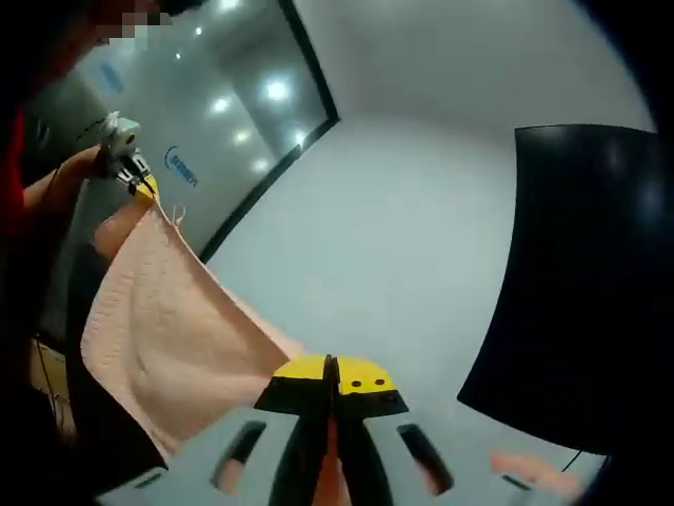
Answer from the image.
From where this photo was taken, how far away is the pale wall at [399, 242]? about 87.0 centimeters
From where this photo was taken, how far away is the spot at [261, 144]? about 112.7 centimeters
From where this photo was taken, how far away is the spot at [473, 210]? about 83.8 centimeters
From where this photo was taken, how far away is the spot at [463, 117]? about 101.2 centimeters
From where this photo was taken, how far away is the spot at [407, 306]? about 74.4 centimeters
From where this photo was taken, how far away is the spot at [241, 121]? about 95.7 centimeters
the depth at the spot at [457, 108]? about 98.0 centimeters
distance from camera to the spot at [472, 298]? about 68.1 centimeters
